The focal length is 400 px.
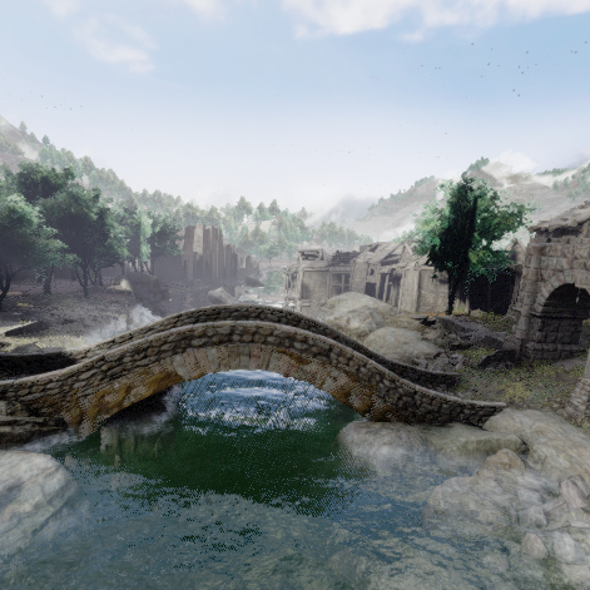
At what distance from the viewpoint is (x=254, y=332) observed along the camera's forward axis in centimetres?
1374

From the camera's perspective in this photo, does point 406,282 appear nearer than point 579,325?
No

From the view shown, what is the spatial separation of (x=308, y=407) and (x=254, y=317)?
5.29m

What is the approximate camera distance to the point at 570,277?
57.9ft

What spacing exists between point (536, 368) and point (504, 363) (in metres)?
1.64

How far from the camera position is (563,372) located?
17759 millimetres

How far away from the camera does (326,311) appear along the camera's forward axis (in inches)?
1866

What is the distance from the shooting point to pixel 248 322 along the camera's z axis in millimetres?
13660

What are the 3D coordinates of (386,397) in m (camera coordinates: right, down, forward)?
(3.47, 3.90, 14.56)

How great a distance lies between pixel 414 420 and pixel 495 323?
20.2 metres

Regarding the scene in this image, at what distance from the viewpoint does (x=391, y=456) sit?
12730 mm

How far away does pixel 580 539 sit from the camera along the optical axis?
8831 millimetres

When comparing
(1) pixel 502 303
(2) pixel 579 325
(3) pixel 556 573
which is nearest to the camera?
(3) pixel 556 573

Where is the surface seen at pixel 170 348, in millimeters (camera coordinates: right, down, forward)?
(-4063, 1855, 13519)

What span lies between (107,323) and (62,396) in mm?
21392

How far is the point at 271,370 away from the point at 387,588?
7.35m

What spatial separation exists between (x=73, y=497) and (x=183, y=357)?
4905mm

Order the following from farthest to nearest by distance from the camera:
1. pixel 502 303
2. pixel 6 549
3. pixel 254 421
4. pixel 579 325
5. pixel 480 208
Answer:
pixel 502 303
pixel 480 208
pixel 579 325
pixel 254 421
pixel 6 549

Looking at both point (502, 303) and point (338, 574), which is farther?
point (502, 303)

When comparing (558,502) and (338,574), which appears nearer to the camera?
(338,574)

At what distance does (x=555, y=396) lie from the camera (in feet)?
51.5

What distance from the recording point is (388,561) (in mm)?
9181

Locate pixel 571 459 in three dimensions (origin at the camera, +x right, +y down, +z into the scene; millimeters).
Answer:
(8696, 5166, 11615)
